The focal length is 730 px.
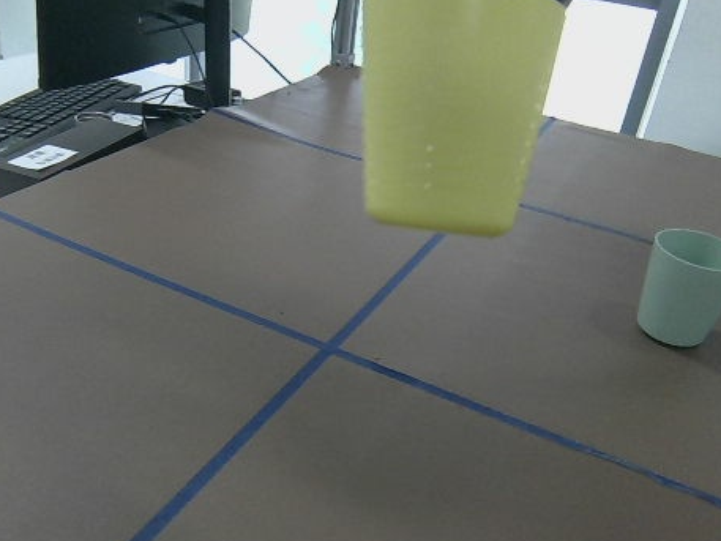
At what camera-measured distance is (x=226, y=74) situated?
110.8 cm

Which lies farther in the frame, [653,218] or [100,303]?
[653,218]

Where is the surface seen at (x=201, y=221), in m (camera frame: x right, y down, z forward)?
(-0.162, -0.050, 0.741)

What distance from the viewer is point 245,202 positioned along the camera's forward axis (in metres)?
0.794

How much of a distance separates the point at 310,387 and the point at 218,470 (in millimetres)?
109

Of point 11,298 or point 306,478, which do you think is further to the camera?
point 11,298

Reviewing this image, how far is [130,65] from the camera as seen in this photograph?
1040 mm

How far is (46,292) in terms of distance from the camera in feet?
1.950

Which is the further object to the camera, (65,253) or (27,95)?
(27,95)

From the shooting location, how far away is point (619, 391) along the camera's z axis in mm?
590

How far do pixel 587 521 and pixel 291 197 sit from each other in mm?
485

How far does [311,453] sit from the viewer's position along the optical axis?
47.8cm

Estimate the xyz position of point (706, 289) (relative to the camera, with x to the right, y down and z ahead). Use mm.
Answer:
(289, 17, 634)

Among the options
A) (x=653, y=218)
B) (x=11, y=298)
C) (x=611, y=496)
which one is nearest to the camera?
(x=611, y=496)

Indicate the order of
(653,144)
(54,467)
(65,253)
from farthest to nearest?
1. (653,144)
2. (65,253)
3. (54,467)

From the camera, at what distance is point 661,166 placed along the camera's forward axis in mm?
1075

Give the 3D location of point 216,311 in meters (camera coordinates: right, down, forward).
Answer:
(-0.120, 0.034, 0.607)

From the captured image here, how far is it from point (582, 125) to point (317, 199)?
563 mm

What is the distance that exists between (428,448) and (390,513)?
0.068 metres

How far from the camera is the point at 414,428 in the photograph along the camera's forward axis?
51.6cm

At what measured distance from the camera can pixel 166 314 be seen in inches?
23.33

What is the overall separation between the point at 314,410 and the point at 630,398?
0.253 meters

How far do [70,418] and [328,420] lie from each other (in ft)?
0.575
